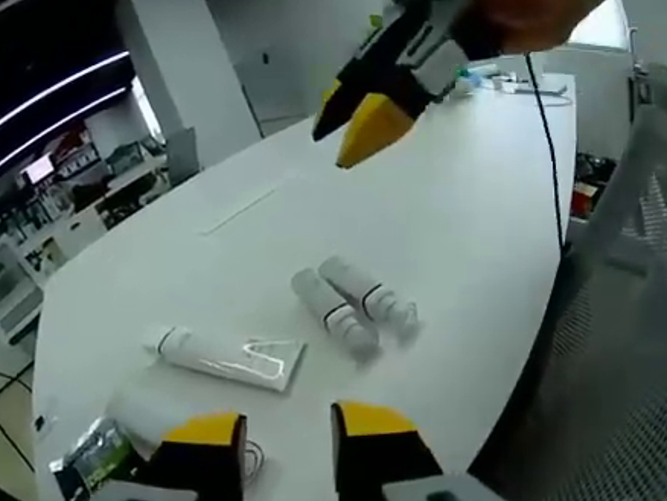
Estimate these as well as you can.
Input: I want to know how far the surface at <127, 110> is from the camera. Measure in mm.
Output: I'd estimate 4124 millimetres.
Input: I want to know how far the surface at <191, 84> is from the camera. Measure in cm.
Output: It's 234.9 centimetres away.
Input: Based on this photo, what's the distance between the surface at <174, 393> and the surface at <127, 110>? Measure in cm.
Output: I'd say 557.1 centimetres.
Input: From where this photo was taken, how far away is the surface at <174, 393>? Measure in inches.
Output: About 10.8 inches.
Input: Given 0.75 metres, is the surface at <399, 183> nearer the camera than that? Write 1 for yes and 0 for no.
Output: 1
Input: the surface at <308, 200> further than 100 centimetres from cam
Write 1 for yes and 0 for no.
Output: 0
